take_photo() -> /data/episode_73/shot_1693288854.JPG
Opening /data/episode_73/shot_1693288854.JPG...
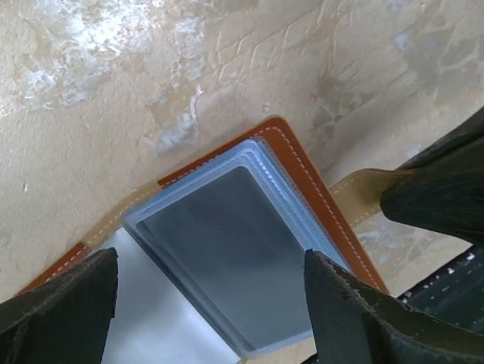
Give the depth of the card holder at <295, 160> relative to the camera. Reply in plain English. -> Its depth is about 15.2 cm.
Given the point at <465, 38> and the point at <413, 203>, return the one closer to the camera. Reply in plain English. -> The point at <413, 203> is in front.
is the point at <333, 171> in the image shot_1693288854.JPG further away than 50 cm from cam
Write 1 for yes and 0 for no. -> 0
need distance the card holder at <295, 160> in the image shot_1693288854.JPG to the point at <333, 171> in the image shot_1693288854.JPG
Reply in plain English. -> Close to 5.0 cm.
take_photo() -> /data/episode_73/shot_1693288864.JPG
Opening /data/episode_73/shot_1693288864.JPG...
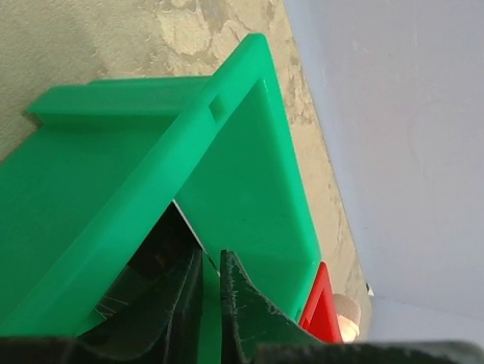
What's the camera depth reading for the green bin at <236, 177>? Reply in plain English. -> Somewhere near 15.4 cm.
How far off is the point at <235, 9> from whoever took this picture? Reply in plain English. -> Depth: 25.7 cm.
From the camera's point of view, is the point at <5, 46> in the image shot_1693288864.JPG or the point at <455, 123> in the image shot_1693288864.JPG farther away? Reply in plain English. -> The point at <455, 123> in the image shot_1693288864.JPG, it's more distant.
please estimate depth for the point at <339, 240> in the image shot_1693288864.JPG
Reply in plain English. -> The camera is 52.3 cm from the point at <339, 240> in the image shot_1693288864.JPG.
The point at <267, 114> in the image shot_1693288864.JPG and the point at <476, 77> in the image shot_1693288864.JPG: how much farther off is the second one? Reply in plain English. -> Approximately 22.3 cm.
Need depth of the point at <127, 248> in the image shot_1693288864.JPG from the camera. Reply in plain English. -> 8.5 cm, roughly.
